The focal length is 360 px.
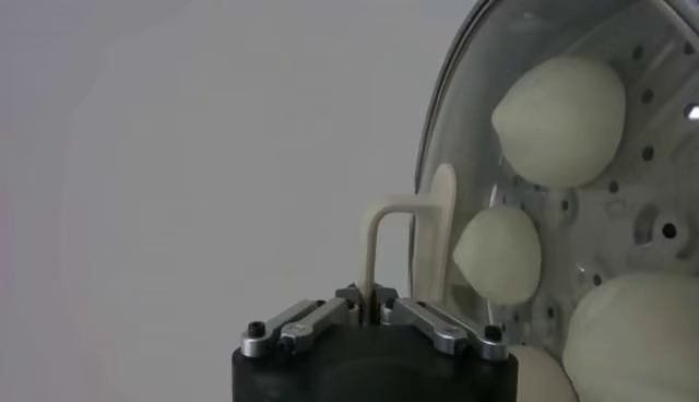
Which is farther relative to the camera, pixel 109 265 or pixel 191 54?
pixel 109 265

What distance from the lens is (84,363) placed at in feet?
1.649

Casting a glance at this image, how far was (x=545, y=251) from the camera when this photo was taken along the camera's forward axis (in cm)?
24.4

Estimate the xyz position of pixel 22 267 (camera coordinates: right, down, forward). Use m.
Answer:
(-0.449, 0.088, 0.486)

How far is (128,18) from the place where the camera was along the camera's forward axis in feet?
1.460

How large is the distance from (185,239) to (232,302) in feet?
0.348

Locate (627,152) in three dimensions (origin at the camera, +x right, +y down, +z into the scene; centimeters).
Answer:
(14.2, -2.6, 18.3)

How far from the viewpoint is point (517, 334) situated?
0.900 ft

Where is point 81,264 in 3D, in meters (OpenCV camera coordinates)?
(-0.369, 0.085, 0.486)

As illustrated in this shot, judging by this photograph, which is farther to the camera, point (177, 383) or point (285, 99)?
point (177, 383)

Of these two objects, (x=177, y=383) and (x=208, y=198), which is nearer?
(x=208, y=198)

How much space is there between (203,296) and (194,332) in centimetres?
5.6

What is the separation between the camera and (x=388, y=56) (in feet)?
1.501

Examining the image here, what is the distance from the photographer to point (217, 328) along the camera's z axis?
502mm

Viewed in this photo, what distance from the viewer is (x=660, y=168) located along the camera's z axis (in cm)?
16.5

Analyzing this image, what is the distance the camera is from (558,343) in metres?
0.228

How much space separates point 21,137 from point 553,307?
624mm

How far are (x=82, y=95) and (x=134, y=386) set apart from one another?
0.406m

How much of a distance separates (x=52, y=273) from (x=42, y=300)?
0.141ft

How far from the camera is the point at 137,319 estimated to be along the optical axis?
498 mm

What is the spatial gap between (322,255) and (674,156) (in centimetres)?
39.2
